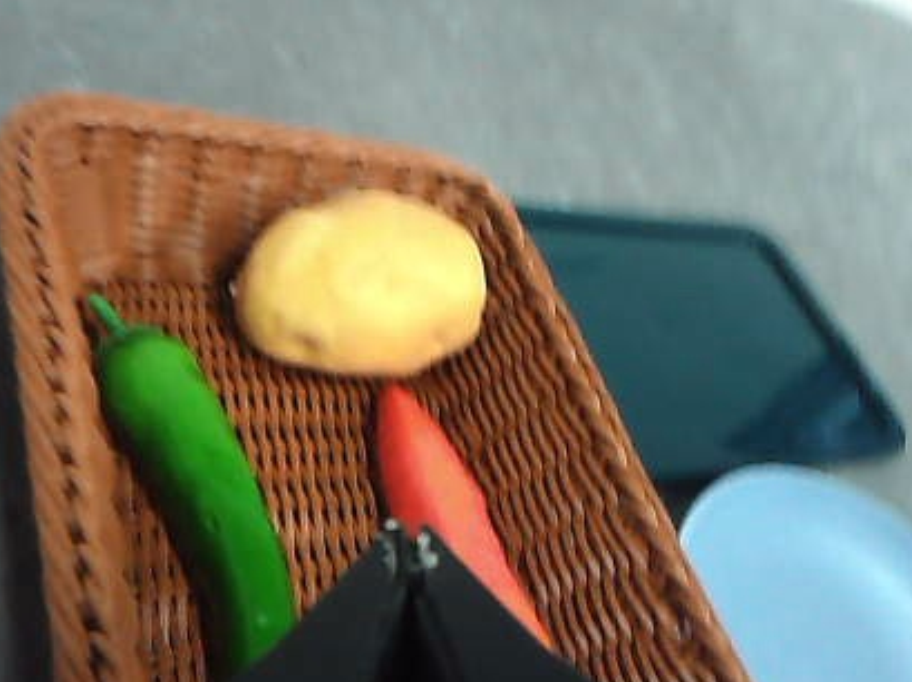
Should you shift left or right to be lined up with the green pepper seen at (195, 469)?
Left.
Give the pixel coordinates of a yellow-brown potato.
(360, 281)
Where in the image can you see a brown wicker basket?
(47, 400)
